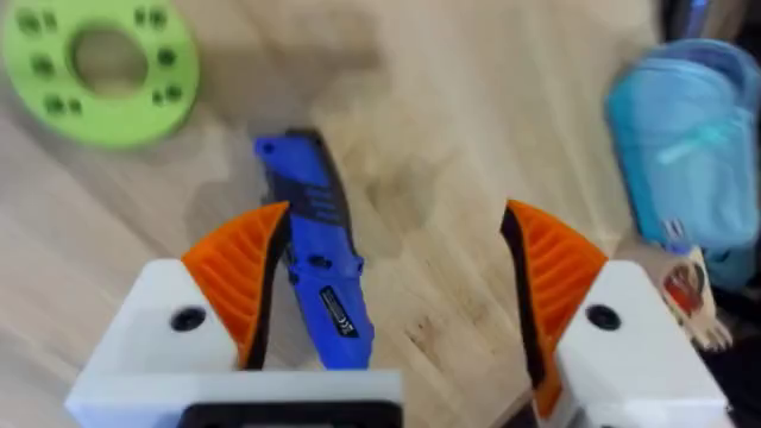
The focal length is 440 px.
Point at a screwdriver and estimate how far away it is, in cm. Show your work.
Position in the image: (316, 268)
Opposite edges: (289, 259), (351, 242)
Apparent size = √((351 - 289)² + (259 - 242)²) = 64 px
Physical size ≈ 4.5 cm
Distance from the camera = focal length × physical size / apparent size = 440 × 4.5 / 64 = 30.9 cm
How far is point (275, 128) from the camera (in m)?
0.303
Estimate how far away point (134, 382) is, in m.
0.106
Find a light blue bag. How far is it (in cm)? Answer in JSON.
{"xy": [683, 142], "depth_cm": 38.3}
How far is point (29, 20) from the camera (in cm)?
21.6
